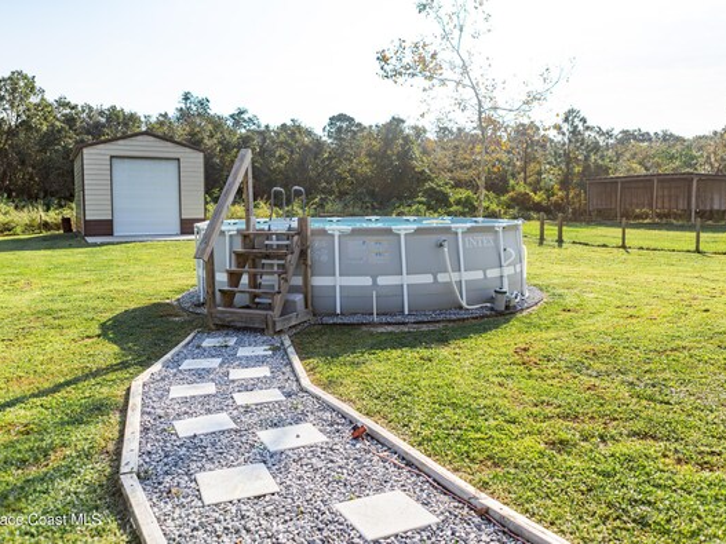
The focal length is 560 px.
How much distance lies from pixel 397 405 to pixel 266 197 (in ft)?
86.1

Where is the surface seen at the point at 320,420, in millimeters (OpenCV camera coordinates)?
(-243, 849, 3217)

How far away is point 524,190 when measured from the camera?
28.3m

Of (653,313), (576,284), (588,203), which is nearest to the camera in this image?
(653,313)

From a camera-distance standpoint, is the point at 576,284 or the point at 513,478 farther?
the point at 576,284

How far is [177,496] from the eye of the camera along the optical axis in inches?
93.2

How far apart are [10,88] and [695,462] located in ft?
121

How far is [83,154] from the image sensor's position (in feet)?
54.4

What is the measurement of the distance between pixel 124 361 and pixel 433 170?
20247 mm

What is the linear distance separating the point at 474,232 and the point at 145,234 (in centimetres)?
1388

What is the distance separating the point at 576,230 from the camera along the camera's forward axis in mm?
20299

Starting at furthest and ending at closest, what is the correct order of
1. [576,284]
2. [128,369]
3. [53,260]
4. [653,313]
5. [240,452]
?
1. [53,260]
2. [576,284]
3. [653,313]
4. [128,369]
5. [240,452]

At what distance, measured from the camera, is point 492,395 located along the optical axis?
353cm

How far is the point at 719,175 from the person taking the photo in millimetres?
23617

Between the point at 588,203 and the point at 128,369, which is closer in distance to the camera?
the point at 128,369

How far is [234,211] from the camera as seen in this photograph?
827 inches

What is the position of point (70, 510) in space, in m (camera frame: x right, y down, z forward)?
(-1.16, 0.95, 2.26)

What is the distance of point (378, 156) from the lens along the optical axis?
27.5m

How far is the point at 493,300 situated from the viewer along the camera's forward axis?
20.8 feet

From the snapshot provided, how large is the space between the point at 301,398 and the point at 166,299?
428 cm

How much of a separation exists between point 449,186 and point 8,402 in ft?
81.2

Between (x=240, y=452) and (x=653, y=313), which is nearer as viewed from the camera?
(x=240, y=452)

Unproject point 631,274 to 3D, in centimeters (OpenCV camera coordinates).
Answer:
(450, 5, 934)
